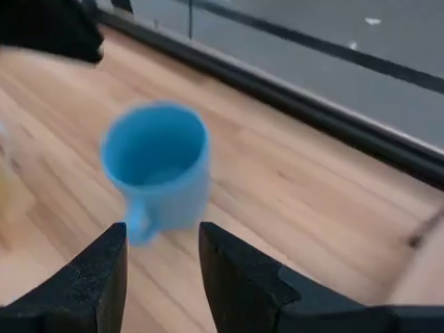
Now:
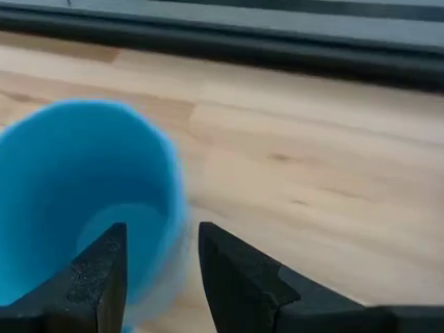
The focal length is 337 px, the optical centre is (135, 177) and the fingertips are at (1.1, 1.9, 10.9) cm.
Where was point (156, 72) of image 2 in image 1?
[224, 98]
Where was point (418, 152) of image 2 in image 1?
[362, 195]
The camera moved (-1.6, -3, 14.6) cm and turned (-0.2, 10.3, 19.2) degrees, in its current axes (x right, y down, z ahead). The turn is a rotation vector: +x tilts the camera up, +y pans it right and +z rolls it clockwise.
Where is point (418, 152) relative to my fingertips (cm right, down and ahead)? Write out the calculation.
In image 1: (362, 195)
Lens distortion: small
Corrected for the turn = (362, 195) rotated by (0.2, -10.3, -19.2) degrees = (278, 133)
Parallax in x = 278 − 418 = -140 px
Pixels from centre = 278 − 135 = 143 px
Depth = (focal length × move right − pixels from centre × move ahead) / parallax = (337 × (-1.6) − 143 × 14.6) / (-140) = (-539.2 − 2087.8) / (-140) = -2627 / (-140) = 18.8 cm
Right of the camera ≈ 16.0 cm
Down from the camera ≈ -1.4 cm
From the fingertips = (right, down, depth) − fingertips = (16.0, -1.4, 18.8) − (1.1, 1.9, 10.9) = (14.9, -3.3, 7.9) cm
Between the fingers? no
